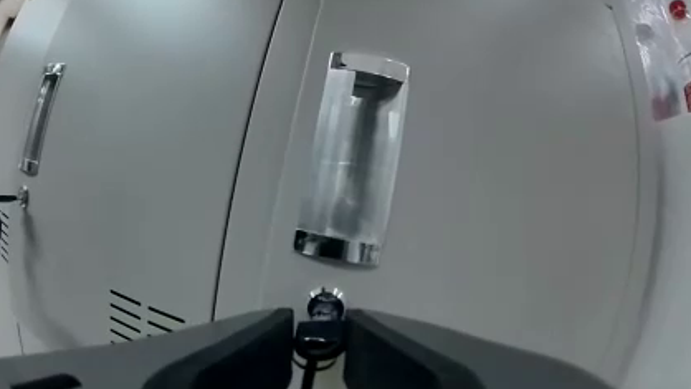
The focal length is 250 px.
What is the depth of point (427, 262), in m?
0.124
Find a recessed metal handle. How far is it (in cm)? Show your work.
Location: (351, 156)
Opposite edges: (313, 150), (397, 166)
Size in the image = sqrt((397 - 313)^2 + (166 - 150)^2) = 86 px
True size ≈ 4.6 cm
Distance from the camera = focal length * true size / size in the image = 250 * 4.6 / 86 = 13.4 cm
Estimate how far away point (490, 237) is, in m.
0.121
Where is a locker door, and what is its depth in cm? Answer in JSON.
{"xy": [509, 187], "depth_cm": 12.2}
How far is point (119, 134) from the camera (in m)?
0.154
